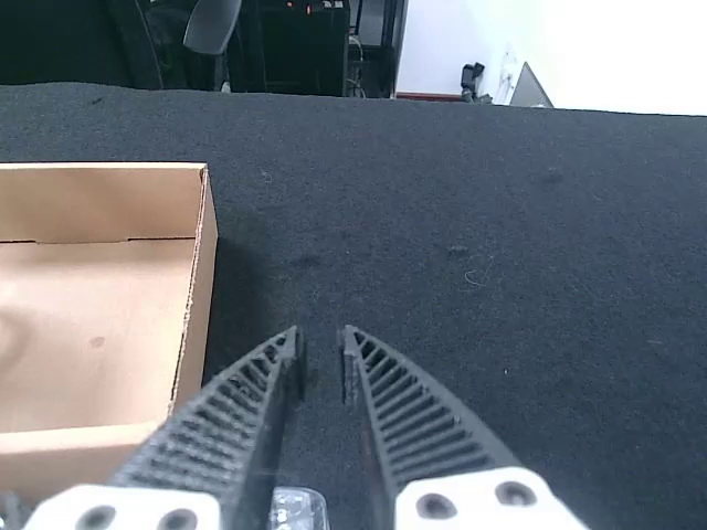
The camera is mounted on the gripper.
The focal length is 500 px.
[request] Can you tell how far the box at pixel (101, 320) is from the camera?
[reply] Roughly 24.9 centimetres.
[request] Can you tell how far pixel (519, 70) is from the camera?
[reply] Roughly 125.8 centimetres.
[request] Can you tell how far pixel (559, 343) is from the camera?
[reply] Roughly 25.1 centimetres.
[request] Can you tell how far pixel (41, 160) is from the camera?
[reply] Roughly 32.8 centimetres.
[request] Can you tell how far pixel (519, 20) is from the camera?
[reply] Roughly 124.9 centimetres.
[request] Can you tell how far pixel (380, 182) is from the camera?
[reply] Roughly 32.4 centimetres.
